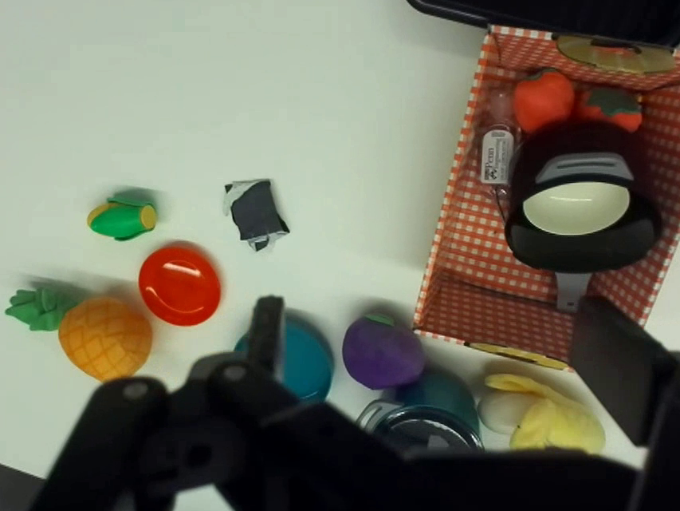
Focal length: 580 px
Say the depth of the yellow toy at <556, 423>. Use meters. Answer in a sentence.
Answer:
The camera is 0.57 m from the yellow toy at <556, 423>.
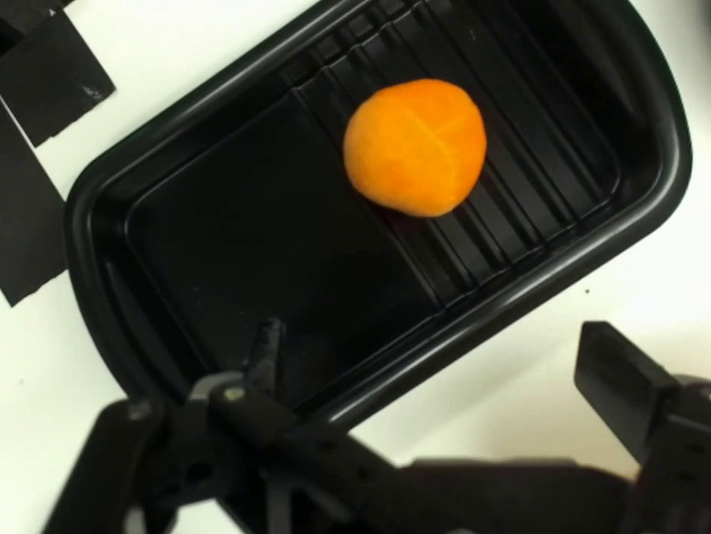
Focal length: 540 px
Say the depth of the orange plush toy at <417, 149>. Use meters. Answer in a sentence.
Answer:
The camera is 0.20 m from the orange plush toy at <417, 149>.
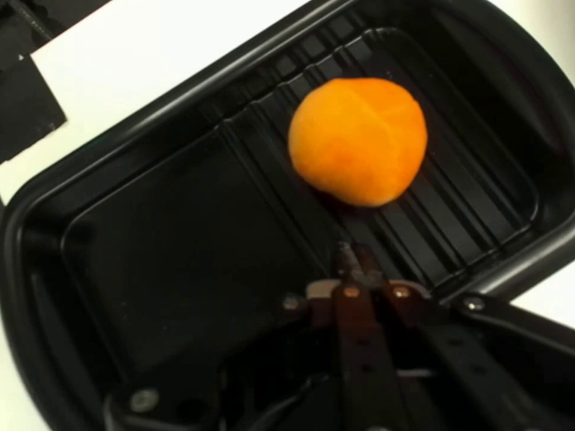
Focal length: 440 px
Say the depth of the plush toy at <359, 142>. Use meters. Answer in a sentence.
Answer:
The camera is 0.17 m from the plush toy at <359, 142>.
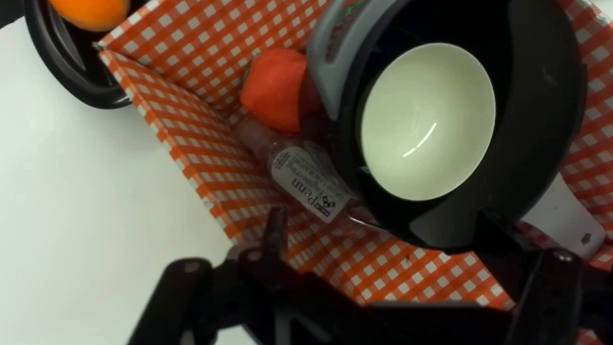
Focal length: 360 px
Say the depth of the pot at <536, 94>. Use meters. Answer in a sentence.
Answer:
The camera is 0.17 m from the pot at <536, 94>.
